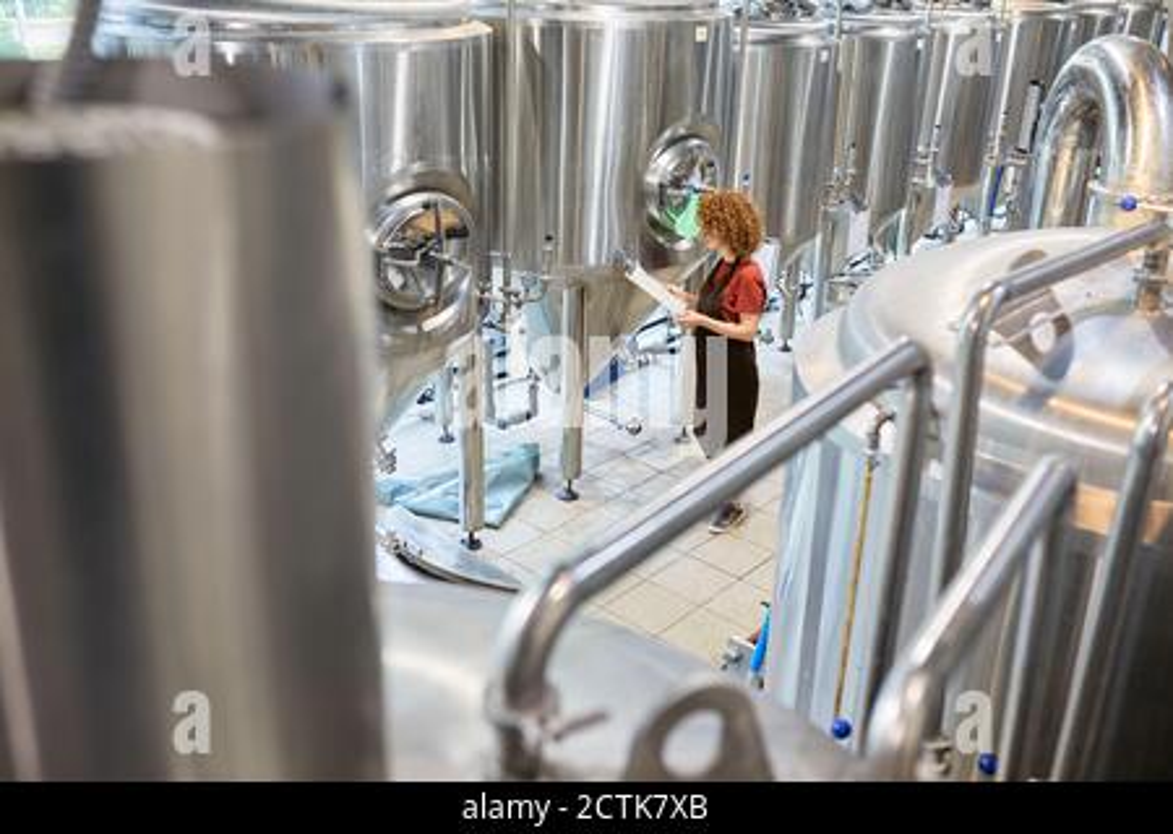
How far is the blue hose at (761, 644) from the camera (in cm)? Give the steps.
Opposite edges: (767, 602), (754, 677)
Real size ≈ 16.2 cm
Size in the image = √((767 − 754)² + (677 − 602)²) = 76 px
Focal length ≈ 1090 px
Distance = focal length × real size / size in the image = 1090 × 16.2 / 76 = 232.3 cm
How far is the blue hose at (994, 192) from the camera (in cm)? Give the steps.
Opposite edges: (1001, 163), (987, 214)
Real size ≈ 28.3 cm
Size in the image = √((1001 − 987)² + (214 − 163)²) = 53 px
Distance = focal length × real size / size in the image = 1090 × 28.3 / 53 = 582.0 cm
